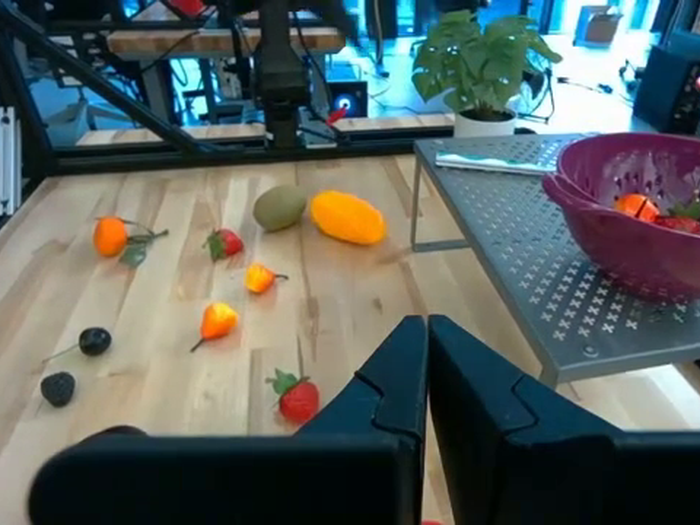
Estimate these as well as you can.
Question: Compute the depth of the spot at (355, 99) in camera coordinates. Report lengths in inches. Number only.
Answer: 98.4

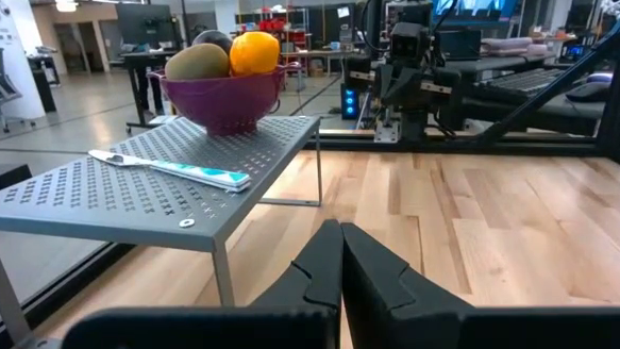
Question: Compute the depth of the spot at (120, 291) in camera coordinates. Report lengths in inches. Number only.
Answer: 15.1

